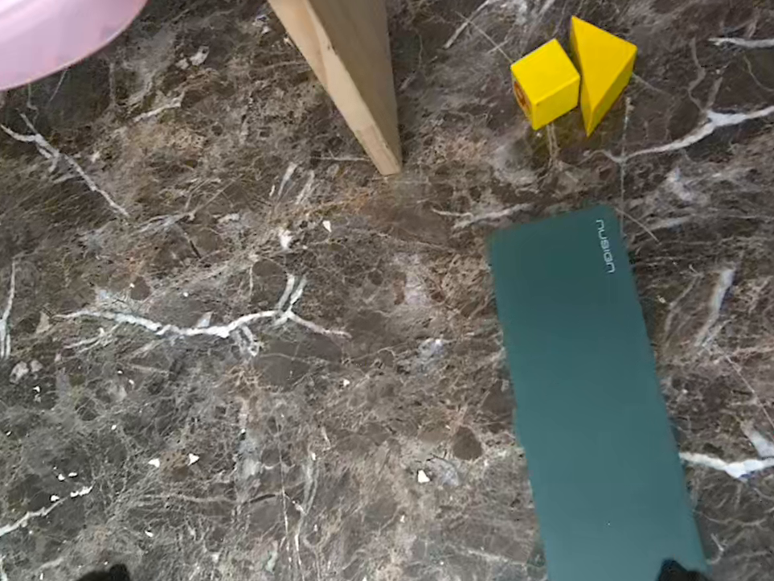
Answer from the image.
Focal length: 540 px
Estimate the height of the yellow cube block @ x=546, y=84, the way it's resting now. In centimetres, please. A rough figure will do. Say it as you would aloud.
Three centimetres
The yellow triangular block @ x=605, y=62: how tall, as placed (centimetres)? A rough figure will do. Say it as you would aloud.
Three centimetres
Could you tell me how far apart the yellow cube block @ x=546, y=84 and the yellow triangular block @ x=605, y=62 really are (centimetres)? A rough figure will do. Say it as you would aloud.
Three centimetres
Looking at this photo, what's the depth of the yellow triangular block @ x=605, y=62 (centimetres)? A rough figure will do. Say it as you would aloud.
Twenty-nine centimetres
